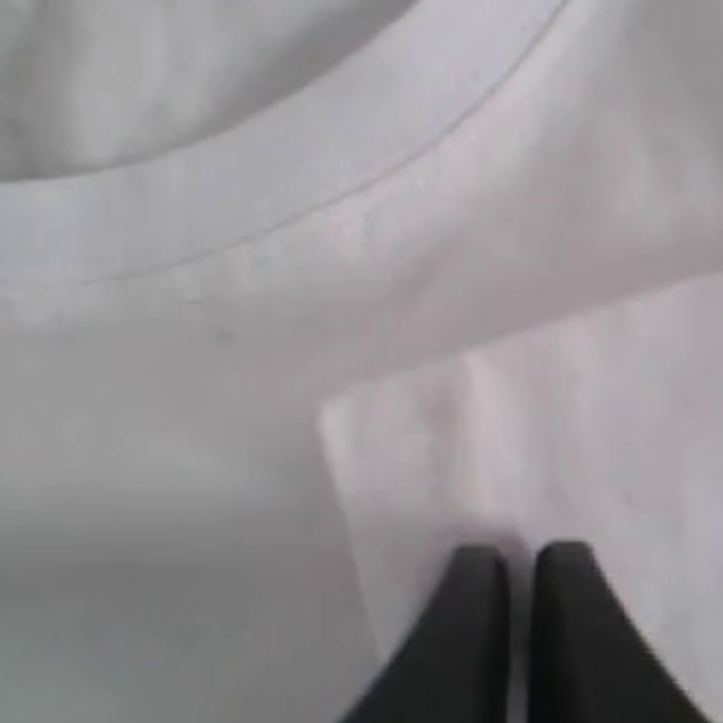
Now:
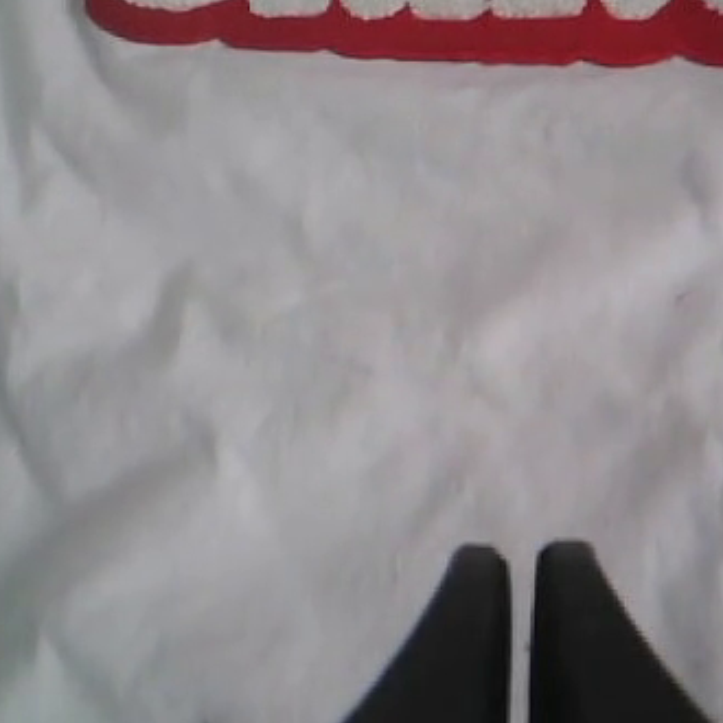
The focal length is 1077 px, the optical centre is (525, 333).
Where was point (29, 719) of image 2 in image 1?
out of view
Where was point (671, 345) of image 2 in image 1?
out of view
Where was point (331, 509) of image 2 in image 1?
out of view
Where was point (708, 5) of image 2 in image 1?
out of view
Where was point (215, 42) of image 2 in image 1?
out of view
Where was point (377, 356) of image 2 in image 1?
out of view
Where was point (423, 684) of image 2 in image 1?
on the gripper
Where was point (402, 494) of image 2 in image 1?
out of view
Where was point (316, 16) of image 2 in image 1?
out of view
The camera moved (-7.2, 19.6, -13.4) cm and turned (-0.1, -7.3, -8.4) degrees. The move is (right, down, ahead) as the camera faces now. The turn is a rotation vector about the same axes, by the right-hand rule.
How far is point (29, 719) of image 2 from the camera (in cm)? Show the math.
Same point in image 1: out of view, so can't triangulate
Depth ≈ 27.7 cm
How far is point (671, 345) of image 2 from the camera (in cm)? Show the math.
Same point in image 1: out of view, so can't triangulate
Depth ≈ 24.6 cm
